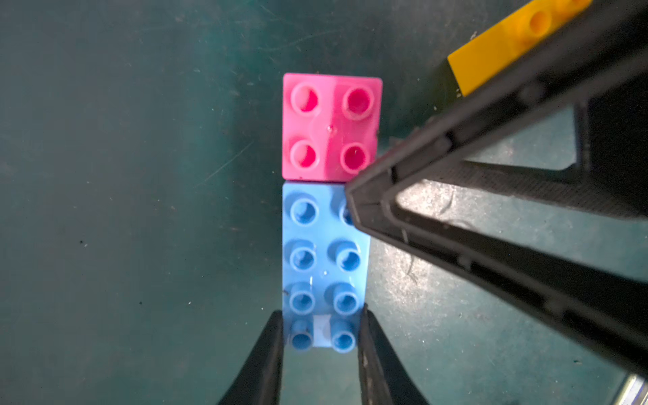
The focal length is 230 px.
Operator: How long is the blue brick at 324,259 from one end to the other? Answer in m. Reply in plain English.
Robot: The length of the blue brick at 324,259 is about 0.063 meters.
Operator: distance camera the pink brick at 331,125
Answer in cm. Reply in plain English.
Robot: The pink brick at 331,125 lies at roughly 8.0 centimeters from the camera.
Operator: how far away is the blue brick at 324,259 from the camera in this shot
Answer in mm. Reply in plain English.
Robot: The blue brick at 324,259 lies at roughly 86 millimeters from the camera.
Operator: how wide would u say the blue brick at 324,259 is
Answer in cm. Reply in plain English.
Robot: The blue brick at 324,259 measures 3.2 centimeters across.
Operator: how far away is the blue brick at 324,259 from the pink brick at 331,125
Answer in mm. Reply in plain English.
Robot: The actual distance between the pink brick at 331,125 and the blue brick at 324,259 is close to 46 millimeters.
